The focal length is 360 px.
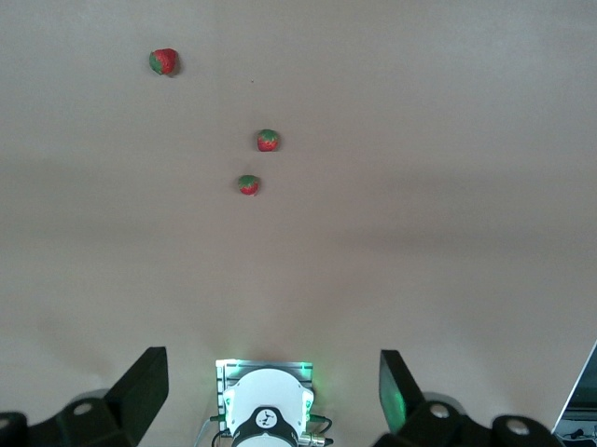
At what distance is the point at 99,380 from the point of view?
743 mm

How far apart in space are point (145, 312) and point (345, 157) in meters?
0.469

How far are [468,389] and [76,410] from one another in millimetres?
855

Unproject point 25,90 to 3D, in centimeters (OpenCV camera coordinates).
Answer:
(-40.5, -19.8, 52.7)

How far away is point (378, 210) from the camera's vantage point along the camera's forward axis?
0.613 m

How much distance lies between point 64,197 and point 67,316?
243 mm

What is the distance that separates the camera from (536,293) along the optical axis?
0.685 meters

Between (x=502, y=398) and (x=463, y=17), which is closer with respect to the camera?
(x=463, y=17)

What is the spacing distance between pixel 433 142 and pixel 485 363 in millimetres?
492

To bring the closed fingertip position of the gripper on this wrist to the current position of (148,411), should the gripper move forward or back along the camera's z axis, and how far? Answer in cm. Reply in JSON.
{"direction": "back", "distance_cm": 3.2}

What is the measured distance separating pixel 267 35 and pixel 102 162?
323mm

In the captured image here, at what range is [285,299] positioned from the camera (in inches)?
26.63

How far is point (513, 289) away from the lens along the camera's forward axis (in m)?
0.679

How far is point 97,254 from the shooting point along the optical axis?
24.88 inches

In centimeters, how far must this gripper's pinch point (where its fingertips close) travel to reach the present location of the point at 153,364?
5.4

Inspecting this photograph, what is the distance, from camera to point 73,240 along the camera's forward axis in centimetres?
62.1

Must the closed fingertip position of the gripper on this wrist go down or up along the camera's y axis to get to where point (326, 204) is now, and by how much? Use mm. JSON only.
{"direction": "up", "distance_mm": 94}

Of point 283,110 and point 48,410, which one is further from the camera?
point 48,410

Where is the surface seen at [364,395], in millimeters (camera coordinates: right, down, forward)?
(137, 369, 776)

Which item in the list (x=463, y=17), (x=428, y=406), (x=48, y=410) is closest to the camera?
(x=428, y=406)

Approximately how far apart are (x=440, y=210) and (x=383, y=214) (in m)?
0.098

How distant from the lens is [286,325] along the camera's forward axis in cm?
69.9

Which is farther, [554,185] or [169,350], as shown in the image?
[169,350]

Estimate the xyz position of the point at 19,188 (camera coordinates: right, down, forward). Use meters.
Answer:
(-0.460, -0.059, 0.583)

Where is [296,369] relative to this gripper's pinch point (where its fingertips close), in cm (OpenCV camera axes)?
(0.1, 23.9, 57.9)

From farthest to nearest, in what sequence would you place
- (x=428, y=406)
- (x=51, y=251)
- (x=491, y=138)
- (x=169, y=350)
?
1. (x=169, y=350)
2. (x=51, y=251)
3. (x=491, y=138)
4. (x=428, y=406)

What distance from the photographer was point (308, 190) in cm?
59.6
